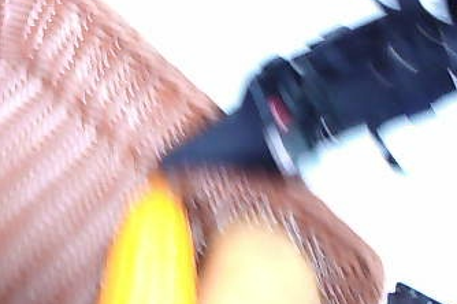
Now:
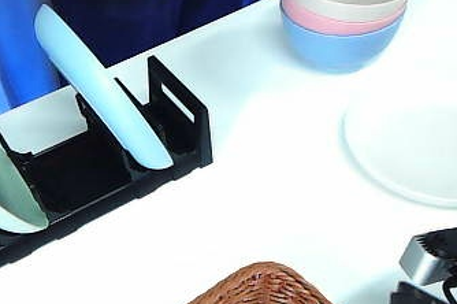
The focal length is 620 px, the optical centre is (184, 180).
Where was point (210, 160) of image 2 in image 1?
out of view
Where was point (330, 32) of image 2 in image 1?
out of view
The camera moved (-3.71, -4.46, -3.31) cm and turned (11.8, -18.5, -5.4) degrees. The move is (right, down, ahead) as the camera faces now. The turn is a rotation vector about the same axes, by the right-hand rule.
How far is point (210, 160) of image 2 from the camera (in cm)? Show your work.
Same point in image 1: out of view, so can't triangulate
Depth ≈ 69.3 cm
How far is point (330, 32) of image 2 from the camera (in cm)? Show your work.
Same point in image 1: out of view, so can't triangulate
Depth ≈ 72.1 cm
